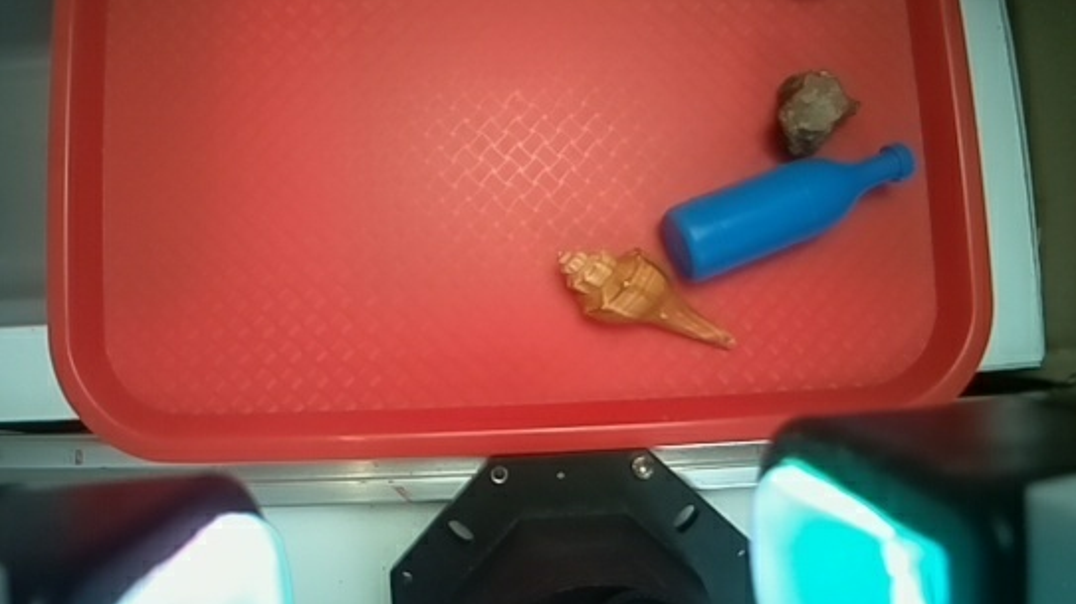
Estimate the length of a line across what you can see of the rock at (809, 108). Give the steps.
True size ≈ 3.3 cm
Opposite edges: (780, 137), (838, 80)
Size in the image = √((838 − 780)² + (137 − 80)²) = 81 px
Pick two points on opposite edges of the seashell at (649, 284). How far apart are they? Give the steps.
True size ≈ 2.8 cm
Opposite edges: (641, 324), (655, 260)
Size in the image = √((655 − 641)² + (324 − 260)²) = 66 px
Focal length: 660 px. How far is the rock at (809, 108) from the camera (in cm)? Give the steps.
Depth = focal length × true size / size in the image = 660 × 3.3 / 81 = 26.9 cm
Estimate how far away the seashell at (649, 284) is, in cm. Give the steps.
Depth = focal length × true size / size in the image = 660 × 2.8 / 66 = 28.0 cm
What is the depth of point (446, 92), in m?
0.296
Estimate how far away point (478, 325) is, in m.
0.292
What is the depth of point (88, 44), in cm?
29.2
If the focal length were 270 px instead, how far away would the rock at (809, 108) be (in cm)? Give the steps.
Depth = focal length × true size / size in the image = 270 × 3.3 / 81 = 11.0 cm
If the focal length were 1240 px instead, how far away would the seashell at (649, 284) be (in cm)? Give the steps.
Depth = focal length × true size / size in the image = 1240 × 2.8 / 66 = 52.6 cm
